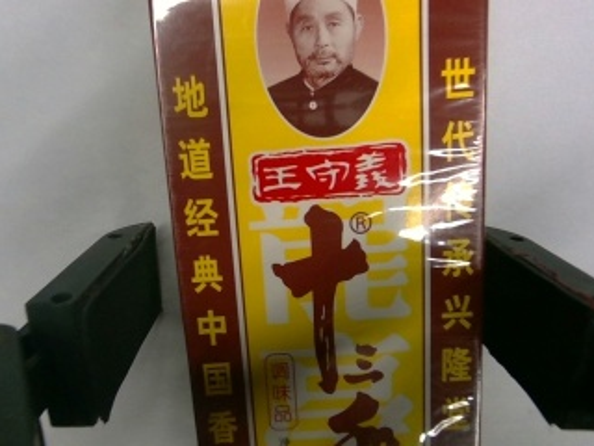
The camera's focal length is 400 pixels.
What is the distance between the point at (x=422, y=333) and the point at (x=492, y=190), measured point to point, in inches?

Roughly 1.8 in

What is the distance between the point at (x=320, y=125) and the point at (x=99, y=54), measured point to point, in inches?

Roughly 2.3 in

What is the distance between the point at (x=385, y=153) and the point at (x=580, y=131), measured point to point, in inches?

Roughly 2.4 in

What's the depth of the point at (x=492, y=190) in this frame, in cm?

Roughly 10.3 cm

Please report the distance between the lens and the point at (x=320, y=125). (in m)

Roughly 0.074 m

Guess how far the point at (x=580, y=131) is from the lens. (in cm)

Roughly 10.2 cm

